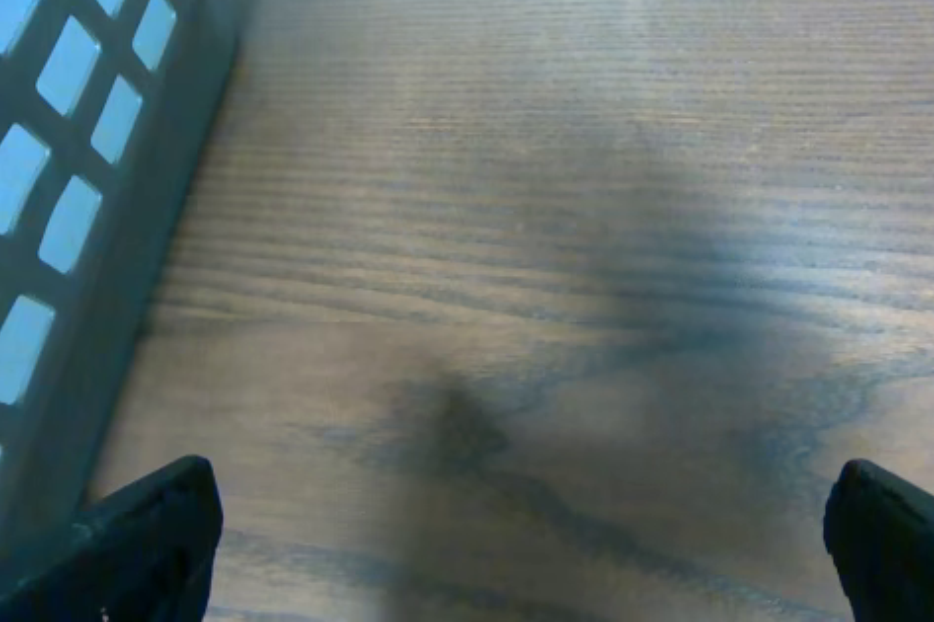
**Find: distance between gripper tips and the grey basket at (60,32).
1. 4.1 centimetres 2. 16.4 centimetres 3. 2.0 centimetres 4. 8.2 centimetres**
2

